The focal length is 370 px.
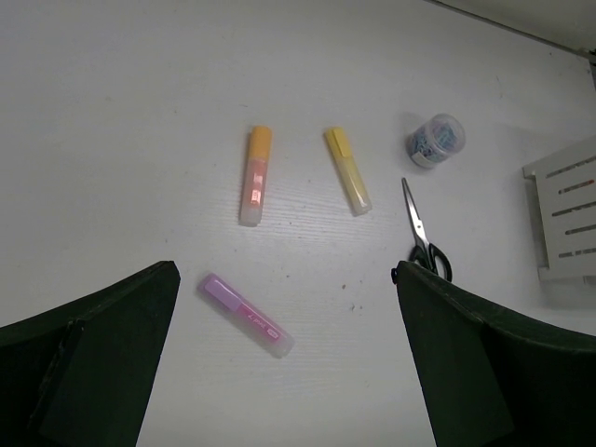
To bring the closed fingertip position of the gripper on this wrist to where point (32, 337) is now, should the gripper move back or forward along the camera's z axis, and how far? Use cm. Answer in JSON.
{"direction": "back", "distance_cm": 7.7}

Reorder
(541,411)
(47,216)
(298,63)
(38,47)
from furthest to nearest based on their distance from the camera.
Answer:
(298,63) → (38,47) → (47,216) → (541,411)

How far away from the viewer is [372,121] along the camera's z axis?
20.06 inches

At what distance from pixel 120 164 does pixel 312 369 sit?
30.1 cm

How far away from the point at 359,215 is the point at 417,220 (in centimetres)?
8.6

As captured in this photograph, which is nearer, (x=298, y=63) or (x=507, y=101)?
(x=298, y=63)

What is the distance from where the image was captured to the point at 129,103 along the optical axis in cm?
40.1

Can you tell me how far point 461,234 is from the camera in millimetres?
514

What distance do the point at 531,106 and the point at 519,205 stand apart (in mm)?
203

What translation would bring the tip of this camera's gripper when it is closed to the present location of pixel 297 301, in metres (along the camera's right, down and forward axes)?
(0.002, 0.066, 0.262)

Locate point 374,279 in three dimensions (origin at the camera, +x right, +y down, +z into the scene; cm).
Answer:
(9.2, 6.3, 45.1)

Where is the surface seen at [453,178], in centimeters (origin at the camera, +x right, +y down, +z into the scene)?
(22.4, -7.4, 53.5)

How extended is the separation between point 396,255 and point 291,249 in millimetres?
142

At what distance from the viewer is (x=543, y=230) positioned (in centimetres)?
54.5

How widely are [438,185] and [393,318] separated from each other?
0.671 feet

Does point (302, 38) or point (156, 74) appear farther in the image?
point (302, 38)

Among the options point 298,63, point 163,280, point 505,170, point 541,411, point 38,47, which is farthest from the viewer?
point 505,170

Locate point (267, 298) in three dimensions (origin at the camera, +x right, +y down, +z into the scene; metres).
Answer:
(-0.036, 0.077, 0.401)

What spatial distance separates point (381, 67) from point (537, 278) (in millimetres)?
394

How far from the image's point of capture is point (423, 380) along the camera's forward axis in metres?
0.121

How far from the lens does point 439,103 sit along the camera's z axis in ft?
1.843

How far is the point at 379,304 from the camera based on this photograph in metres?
0.444

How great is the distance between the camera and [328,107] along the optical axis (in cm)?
48.9

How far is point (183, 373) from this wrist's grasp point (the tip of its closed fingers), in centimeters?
26.4

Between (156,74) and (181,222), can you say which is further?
(156,74)

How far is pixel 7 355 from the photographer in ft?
0.210

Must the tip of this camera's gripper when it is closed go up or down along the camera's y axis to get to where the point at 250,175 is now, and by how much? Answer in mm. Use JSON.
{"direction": "up", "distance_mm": 77}
